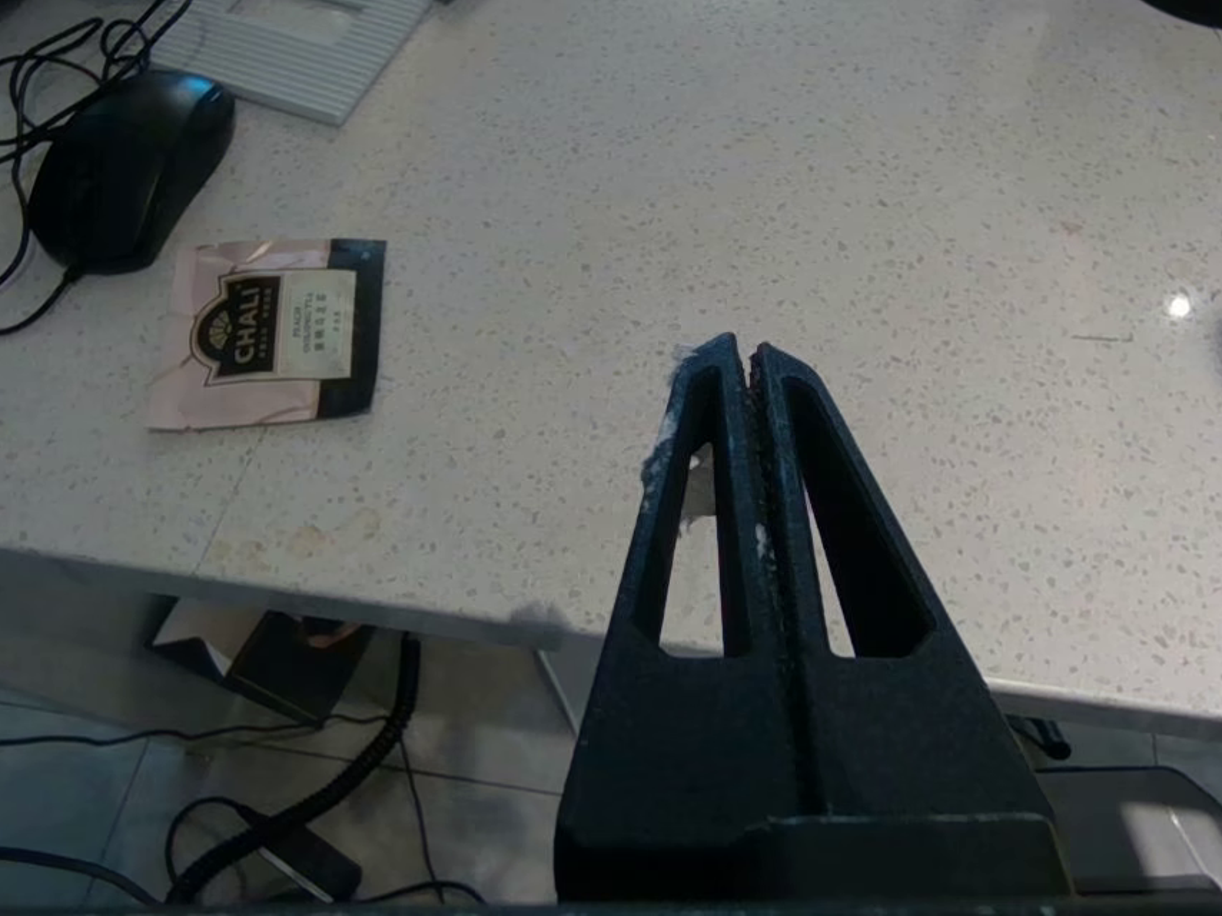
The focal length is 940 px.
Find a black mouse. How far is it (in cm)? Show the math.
Position in the image: (139, 148)
Edge pixels: (61, 262), (187, 74)
Apparent size = √((187 - 61)² + (262 - 74)²) = 226 px
Real size ≈ 10.5 cm
Depth = focal length · real size / apparent size = 940 · 10.5 / 226 = 43.7 cm
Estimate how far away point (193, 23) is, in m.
0.473
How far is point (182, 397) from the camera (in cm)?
37.6
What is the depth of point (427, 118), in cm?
45.2
